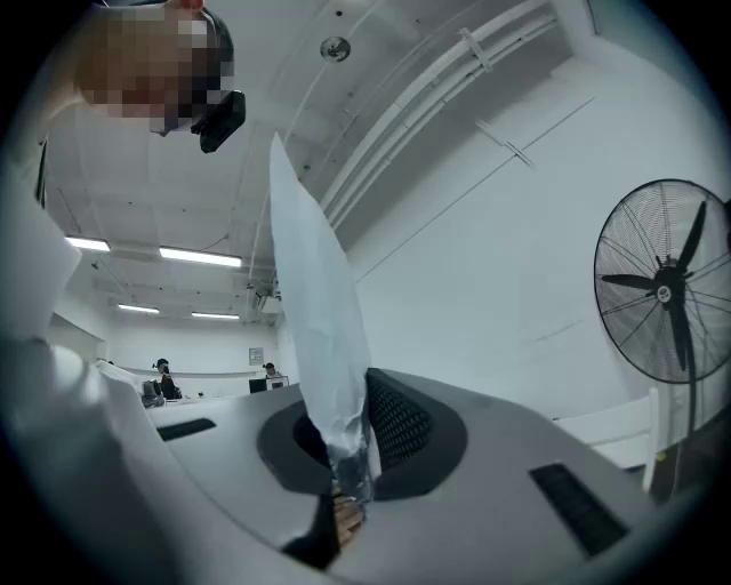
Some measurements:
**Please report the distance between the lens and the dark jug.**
I don't see a dark jug.

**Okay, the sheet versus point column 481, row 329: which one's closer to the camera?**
the sheet

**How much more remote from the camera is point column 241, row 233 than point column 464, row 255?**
Point column 241, row 233 is farther by 1.61 m.

